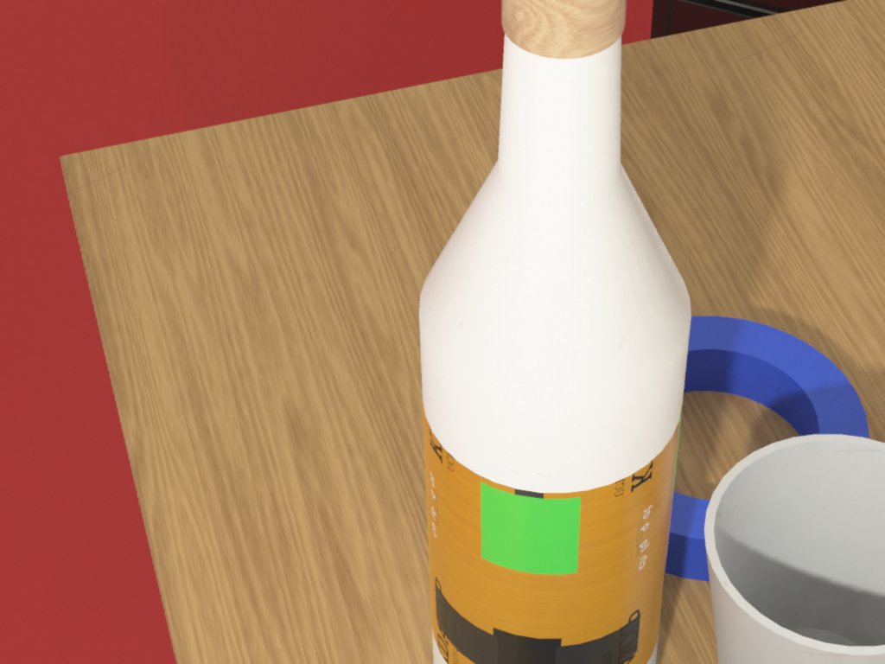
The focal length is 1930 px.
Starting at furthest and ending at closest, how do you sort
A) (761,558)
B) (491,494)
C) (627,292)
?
(761,558), (491,494), (627,292)

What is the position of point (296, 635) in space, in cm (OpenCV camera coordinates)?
(-5.2, 10.8, 68.9)

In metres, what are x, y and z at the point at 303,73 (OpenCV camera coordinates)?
(-0.147, -0.275, 2.051)

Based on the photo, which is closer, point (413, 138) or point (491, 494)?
point (491, 494)

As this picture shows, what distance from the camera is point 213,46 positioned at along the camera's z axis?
2.087m

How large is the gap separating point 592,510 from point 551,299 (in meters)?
0.076

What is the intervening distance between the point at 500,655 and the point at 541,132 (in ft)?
0.641

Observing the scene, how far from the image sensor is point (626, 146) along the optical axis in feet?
2.861

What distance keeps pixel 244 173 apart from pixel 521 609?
343mm

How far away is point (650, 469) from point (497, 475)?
4.5cm

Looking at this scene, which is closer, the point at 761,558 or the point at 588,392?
the point at 588,392

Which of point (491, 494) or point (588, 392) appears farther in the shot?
point (491, 494)

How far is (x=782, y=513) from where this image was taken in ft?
2.120

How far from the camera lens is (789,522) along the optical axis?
0.650m

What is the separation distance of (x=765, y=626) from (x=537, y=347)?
0.433 feet

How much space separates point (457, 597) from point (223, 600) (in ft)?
0.443

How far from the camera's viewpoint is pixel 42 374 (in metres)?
1.752

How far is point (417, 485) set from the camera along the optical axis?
73.6cm

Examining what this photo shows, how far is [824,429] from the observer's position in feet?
2.363

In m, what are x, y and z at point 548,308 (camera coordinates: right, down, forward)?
(0.028, -0.006, 0.503)

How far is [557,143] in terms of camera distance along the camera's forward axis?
1.567 ft

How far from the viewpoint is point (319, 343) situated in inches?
31.09

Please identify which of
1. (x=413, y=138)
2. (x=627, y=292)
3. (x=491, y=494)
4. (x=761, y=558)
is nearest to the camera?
(x=627, y=292)
